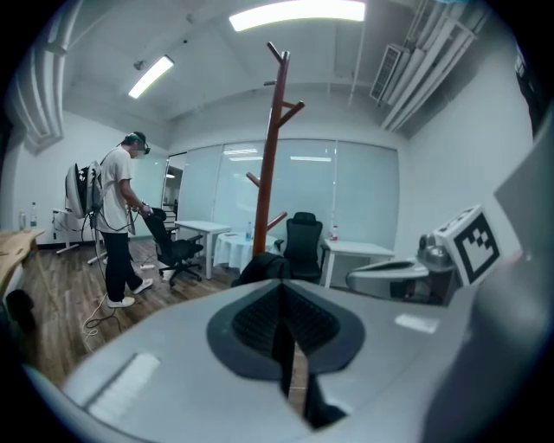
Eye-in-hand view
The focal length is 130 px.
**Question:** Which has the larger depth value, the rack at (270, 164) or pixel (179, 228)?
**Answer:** pixel (179, 228)

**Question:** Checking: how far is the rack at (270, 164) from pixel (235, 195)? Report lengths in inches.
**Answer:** 85.7

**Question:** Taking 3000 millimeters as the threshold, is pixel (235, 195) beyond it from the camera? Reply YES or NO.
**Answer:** NO

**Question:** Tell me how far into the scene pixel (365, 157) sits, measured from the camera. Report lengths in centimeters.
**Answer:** 185.7

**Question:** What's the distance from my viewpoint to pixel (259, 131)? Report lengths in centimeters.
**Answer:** 225.6

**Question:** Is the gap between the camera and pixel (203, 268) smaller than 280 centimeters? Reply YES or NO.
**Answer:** YES

